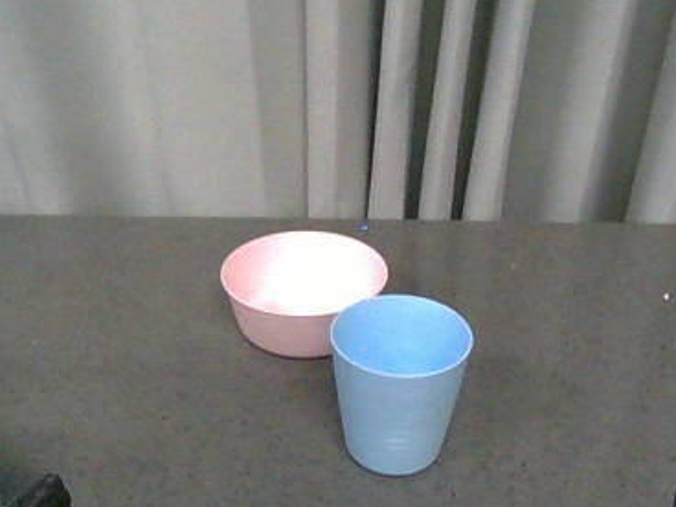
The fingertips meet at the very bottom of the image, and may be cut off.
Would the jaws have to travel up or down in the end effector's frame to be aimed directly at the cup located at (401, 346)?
Down.
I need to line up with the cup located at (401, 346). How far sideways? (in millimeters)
46 millimeters to the right.
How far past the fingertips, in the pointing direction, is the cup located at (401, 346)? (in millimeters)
297 millimeters.
